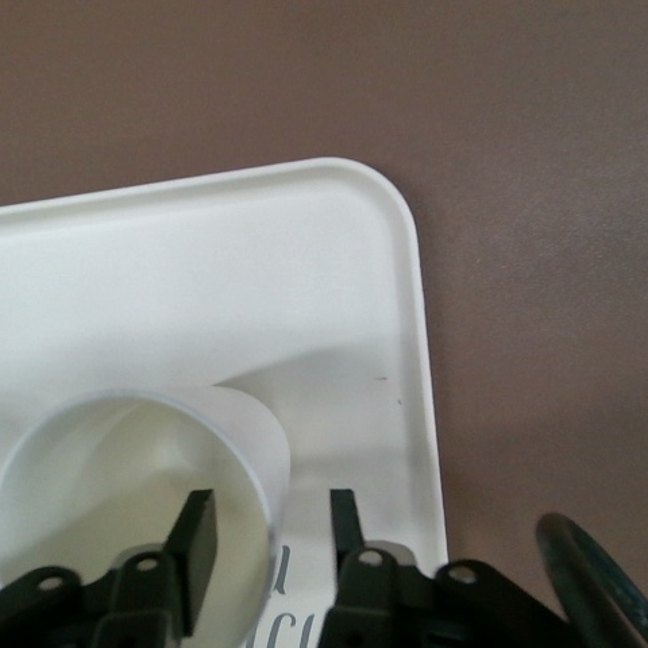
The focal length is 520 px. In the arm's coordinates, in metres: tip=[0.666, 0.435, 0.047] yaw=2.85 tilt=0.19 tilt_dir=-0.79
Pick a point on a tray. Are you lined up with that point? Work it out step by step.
Tray: pixel (266, 282)
Going straight down, the gripper lands at: (280, 498)
Gap right in the image ~ -0.009 m
Gap up in the image ~ 0.076 m
Image right, in the arm's axes = (cos(yaw), sin(yaw)) = (cos(2.85), sin(2.85)) = (-0.958, 0.287)
Image up, in the arm's axes = (-sin(yaw), cos(yaw)) = (-0.287, -0.958)
Move = gap right * image right + gap up * image up = -0.009 * (-0.958, 0.287) + 0.076 * (-0.287, -0.958) = (-0.013, -0.075) m
Goal = tip + move = (0.666, 0.435) + (-0.013, -0.075) = (0.653, 0.360) m
Length of the move = sqrt((-0.013)**2 + (-0.075)**2) = 0.076 m
Lined up (within 0.02 m)? 0.076 >= 0.02, so no
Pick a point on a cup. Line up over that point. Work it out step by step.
Cup: pixel (95, 485)
Going straight down, the gripper lands at: (280, 498)
Gap right in the image ~ -0.062 m
Gap up in the image ~ 0.005 m
Image right, in the arm's axes = (cos(yaw), sin(yaw)) = (cos(2.85), sin(2.85)) = (-0.958, 0.287)
Image up, in the arm's axes = (-sin(yaw), cos(yaw)) = (-0.287, -0.958)
Move = gap right * image right + gap up * image up = -0.062 * (-0.958, 0.287) + 0.005 * (-0.287, -0.958) = (0.058, -0.023) m
Goal = tip + move = (0.666, 0.435) + (0.058, -0.023) = (0.724, 0.412) m
Length of the move = sqrt(0.058**2 + (-0.023)**2) = 0.062 m
Lined up to begin with (within 0.02 m)? 0.062 >= 0.02, so no
